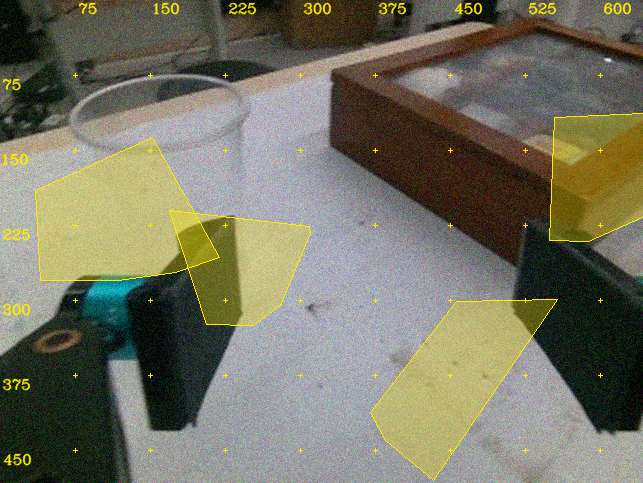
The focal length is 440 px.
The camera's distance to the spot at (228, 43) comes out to 255 cm.
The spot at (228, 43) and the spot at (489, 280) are 266 cm apart.
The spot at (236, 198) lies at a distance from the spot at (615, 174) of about 19 cm.
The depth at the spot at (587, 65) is 35 cm.
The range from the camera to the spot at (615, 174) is 22 cm.
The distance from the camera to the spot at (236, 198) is 21 cm.
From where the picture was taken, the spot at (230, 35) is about 254 cm away.
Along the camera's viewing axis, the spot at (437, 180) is 27 cm out.
